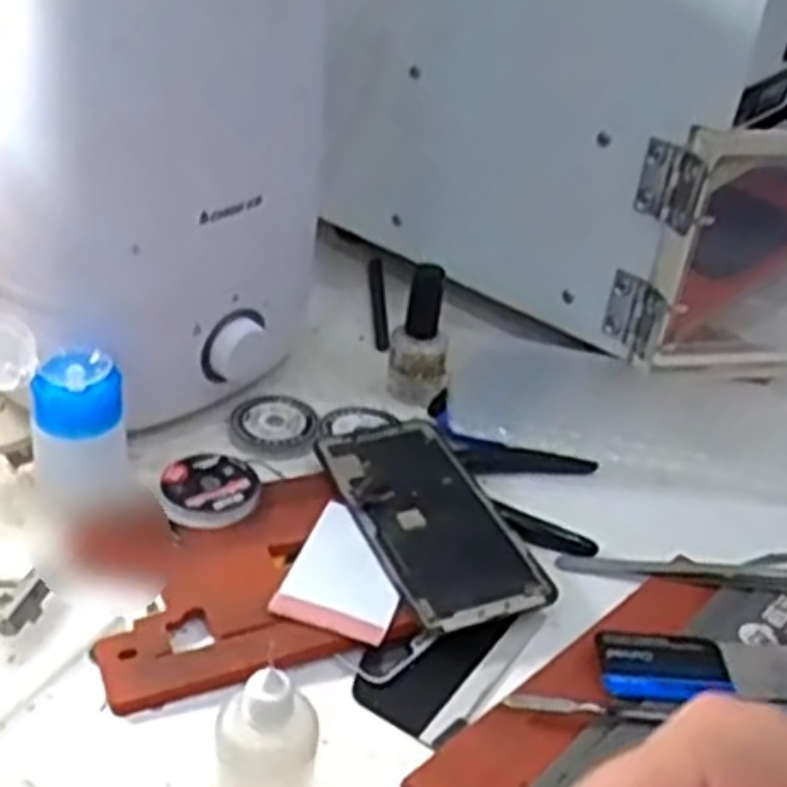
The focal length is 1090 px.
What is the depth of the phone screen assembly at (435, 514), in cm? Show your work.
Endpoints: (353, 430), (499, 617)
True size ≈ 11.3 cm
Size in the image = sqrt((499 - 353)^2 + (617 - 430)^2) = 237 px
Distance from the camera = focal length * true size / size in the image = 1090 * 11.3 / 237 = 52.0 cm
